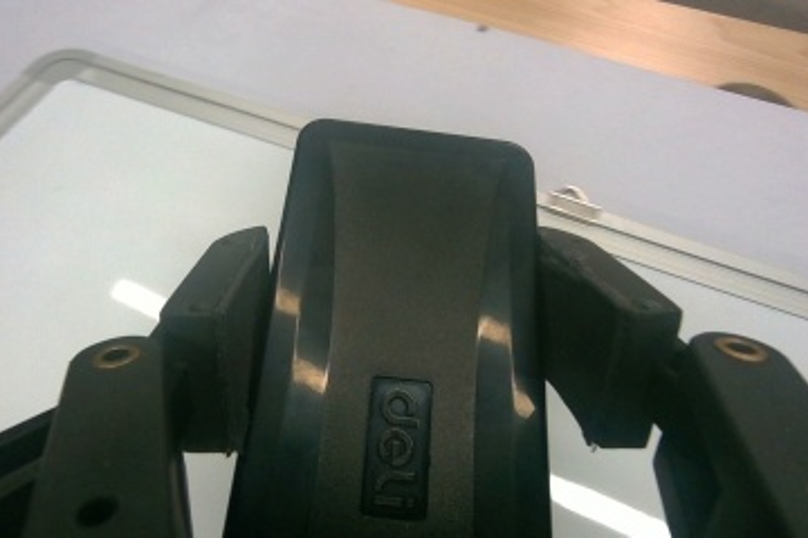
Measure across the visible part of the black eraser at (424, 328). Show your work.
True span: about 4.3 cm
Edges: (270, 328), (535, 328)
Apparent span = 535 - 270 = 265 px
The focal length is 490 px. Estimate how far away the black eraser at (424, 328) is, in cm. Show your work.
Distance = focal length * true span / apparent span = 490 * 4.3 / 265 = 8.0 cm
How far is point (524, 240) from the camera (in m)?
0.084
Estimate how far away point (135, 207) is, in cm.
19.1
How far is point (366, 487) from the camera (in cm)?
6.9
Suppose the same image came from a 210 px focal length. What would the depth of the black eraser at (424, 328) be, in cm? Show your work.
Distance = focal length * true span / apparent span = 210 * 4.3 / 265 = 3.4 cm
